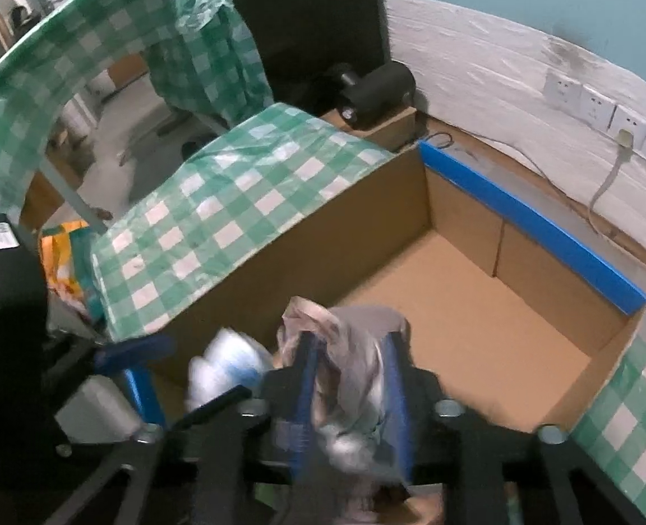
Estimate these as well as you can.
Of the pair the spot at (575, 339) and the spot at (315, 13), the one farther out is the spot at (315, 13).
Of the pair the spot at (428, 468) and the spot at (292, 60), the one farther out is the spot at (292, 60).
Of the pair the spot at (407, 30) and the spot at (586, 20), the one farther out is the spot at (407, 30).
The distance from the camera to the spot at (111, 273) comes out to 16.9 inches.
